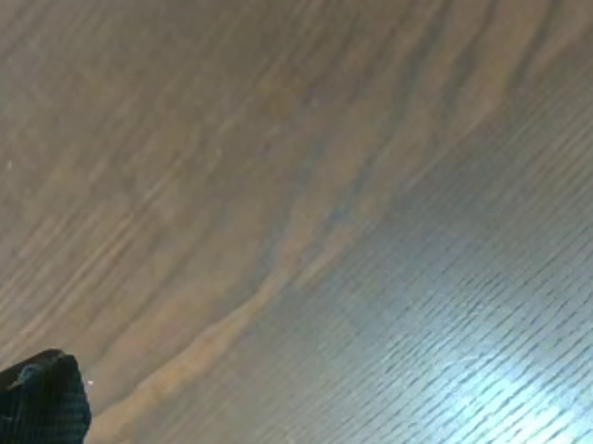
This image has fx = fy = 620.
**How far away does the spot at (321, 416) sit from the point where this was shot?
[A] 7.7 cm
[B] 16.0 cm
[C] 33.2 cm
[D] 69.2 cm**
C

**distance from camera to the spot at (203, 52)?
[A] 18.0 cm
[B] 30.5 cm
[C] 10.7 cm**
B

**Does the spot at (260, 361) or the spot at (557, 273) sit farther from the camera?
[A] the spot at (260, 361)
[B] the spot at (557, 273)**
A

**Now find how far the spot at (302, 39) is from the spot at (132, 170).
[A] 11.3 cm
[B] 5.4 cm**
A

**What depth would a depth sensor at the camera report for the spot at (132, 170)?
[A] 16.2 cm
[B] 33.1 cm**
B

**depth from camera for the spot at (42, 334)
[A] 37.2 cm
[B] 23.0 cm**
A

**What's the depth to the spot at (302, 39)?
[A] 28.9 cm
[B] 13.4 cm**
A

